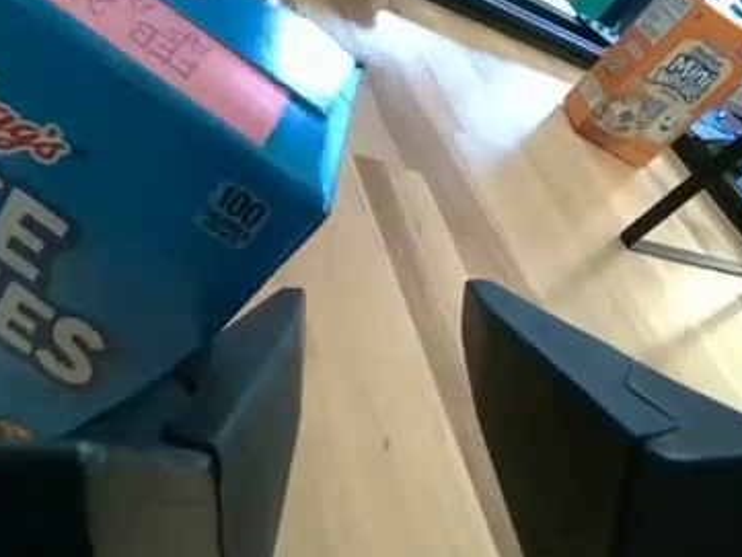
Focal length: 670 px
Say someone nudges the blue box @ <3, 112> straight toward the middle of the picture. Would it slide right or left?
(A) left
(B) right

(B) right

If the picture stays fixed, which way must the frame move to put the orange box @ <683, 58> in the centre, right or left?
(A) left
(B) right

(B) right

